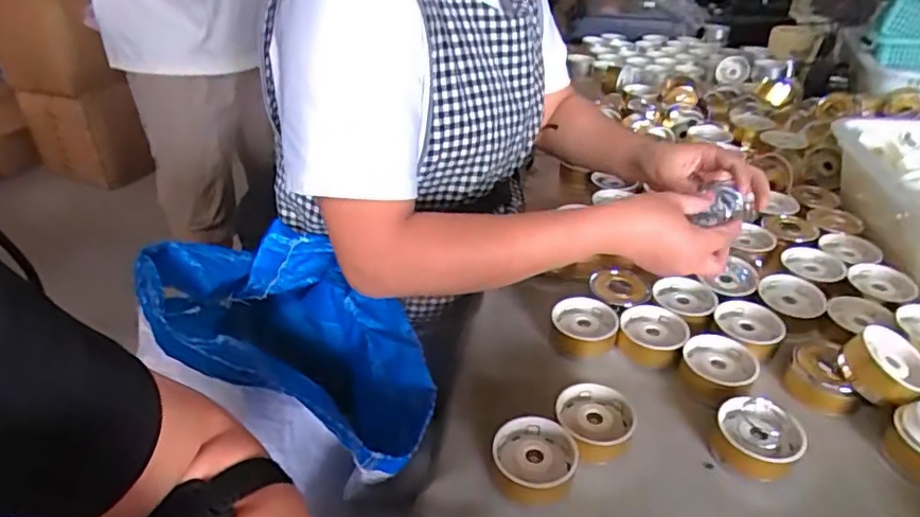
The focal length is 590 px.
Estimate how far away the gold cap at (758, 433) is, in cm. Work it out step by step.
Edges: (709, 438), (807, 438)
Actual size: about 8.4 cm
Apparent size = 807 - 709 = 98 px
Depth = focal length * actual size / apparent size = 590 * 8.4 / 98 = 50.6 cm
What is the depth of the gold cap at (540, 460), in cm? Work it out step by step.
Edges: (533, 415), (533, 504)
Actual size: about 7.2 cm
Apparent size = 504 - 415 = 89 px
Depth = focal length * actual size / apparent size = 590 * 7.2 / 89 = 47.7 cm
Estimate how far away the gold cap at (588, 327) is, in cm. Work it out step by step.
Edges: (550, 326), (618, 326)
Actual size: about 7.2 cm
Apparent size = 618 - 550 = 68 px
Depth = focal length * actual size / apparent size = 590 * 7.2 / 68 = 62.5 cm
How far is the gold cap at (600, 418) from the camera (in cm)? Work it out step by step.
Edges: (556, 418), (636, 419)
Actual size: about 7.1 cm
Apparent size = sqrt((636 - 556)^2 + (419 - 418)^2) = 80 px
Depth = focal length * actual size / apparent size = 590 * 7.1 / 80 = 52.4 cm
